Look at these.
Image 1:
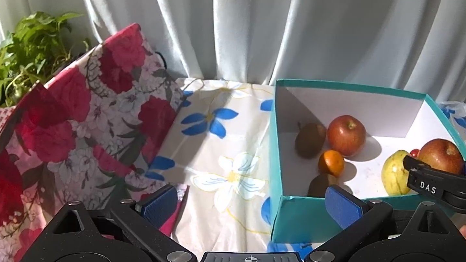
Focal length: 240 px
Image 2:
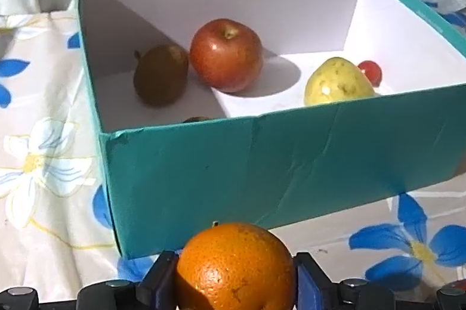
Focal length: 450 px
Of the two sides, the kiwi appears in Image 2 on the left.
